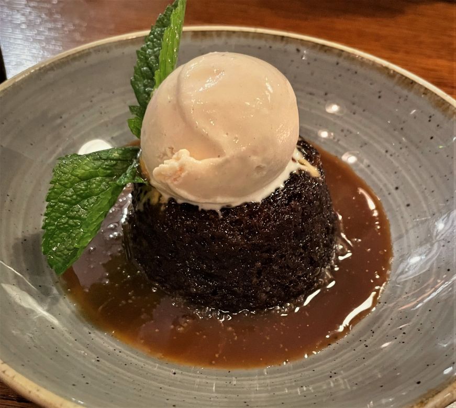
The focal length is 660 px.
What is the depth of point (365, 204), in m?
0.282
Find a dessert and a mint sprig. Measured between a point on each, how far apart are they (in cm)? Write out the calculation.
Dessert: at (231, 189), depth ≈ 22.0 cm
Mint sprig: at (83, 200), depth ≈ 22.6 cm
Gap in the image plane ≈ 5.1 cm
Depth gap = 22.6 - 22.0 = 0.6 cm
Distance = √(gap in the image plane² + depth gap²) = √(5.1² + 0.6²) = 5.1 cm
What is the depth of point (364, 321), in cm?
23.7
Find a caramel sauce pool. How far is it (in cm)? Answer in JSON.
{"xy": [243, 330], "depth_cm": 23.8}
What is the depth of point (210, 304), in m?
0.245
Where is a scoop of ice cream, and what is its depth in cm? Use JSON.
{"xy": [221, 131], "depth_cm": 21.0}
